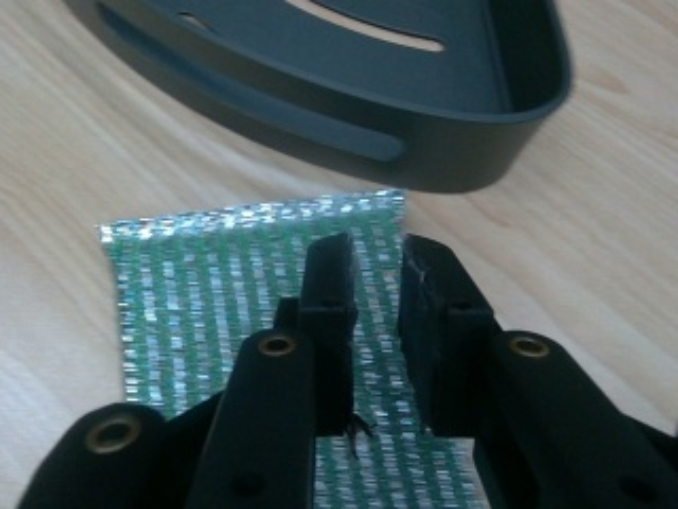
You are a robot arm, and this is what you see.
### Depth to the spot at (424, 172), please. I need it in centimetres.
15.6 centimeters.

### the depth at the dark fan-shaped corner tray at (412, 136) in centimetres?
14.0 centimeters.

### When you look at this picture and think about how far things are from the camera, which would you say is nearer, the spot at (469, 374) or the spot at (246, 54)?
The spot at (469, 374).

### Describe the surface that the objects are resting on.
The objects are resting on a light surface with a wood-grain pattern.

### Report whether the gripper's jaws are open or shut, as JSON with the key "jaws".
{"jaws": "open"}

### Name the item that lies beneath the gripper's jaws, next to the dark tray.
a shiny green and silver woven pad

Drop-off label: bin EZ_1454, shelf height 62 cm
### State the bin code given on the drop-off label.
The bin code on the label is EZ_1454.

